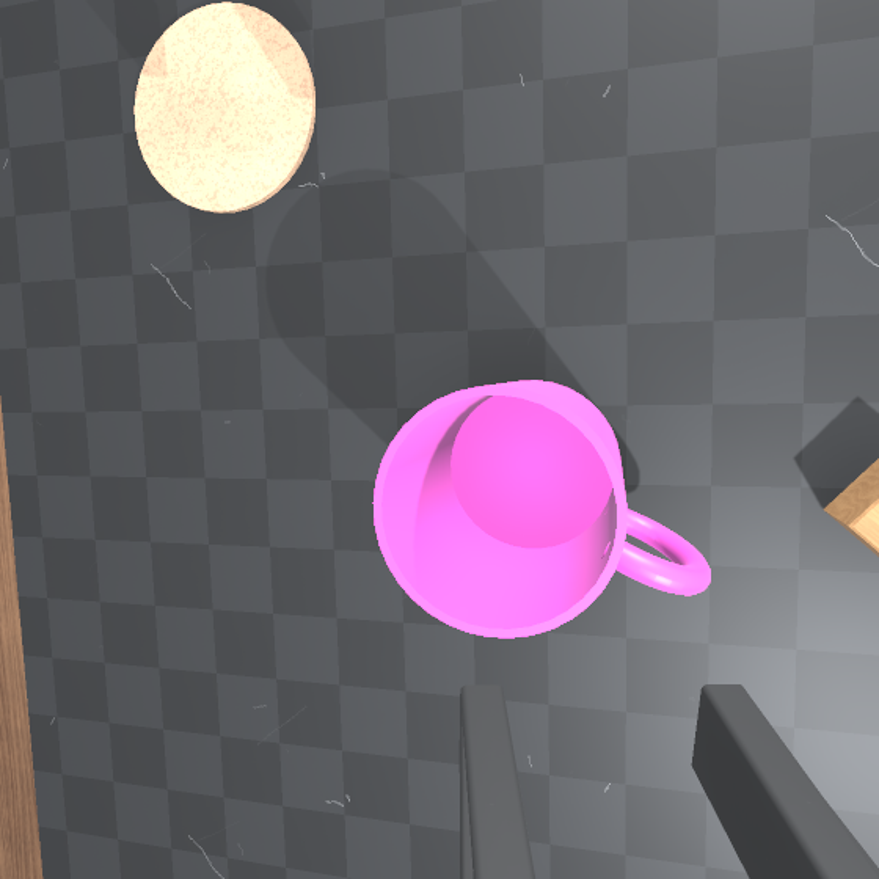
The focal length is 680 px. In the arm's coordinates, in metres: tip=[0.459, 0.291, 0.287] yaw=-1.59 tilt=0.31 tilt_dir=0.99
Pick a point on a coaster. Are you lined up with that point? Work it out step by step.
Coaster: at (225, 107)
Where the gripper would land: (605, 502)
Gap right in the picture ≈ -0.189 m
Gap up in the picture ≈ 0.187 m
Picture right, in the arm's axes = (cos(yaw), sin(yaw)) = (cos(-1.59), sin(-1.59)) = (-0.019, -1.000)
Picture up, in the arm's axes = (-sin(yaw), cos(yaw)) = (1.000, -0.019)
Move = gap right × picture right + gap up × picture up = -0.189 × (-0.019, -1.000) + 0.187 × (1.000, -0.019) = (0.191, 0.185) m
New position = tip + move = (0.459, 0.291) + (0.191, 0.185) = (0.650, 0.476) m
Distance to move = √(0.191² + 0.185²) = 0.266 m
Lined up (within 0.02 m)? 0.266 ≥ 0.02, so no
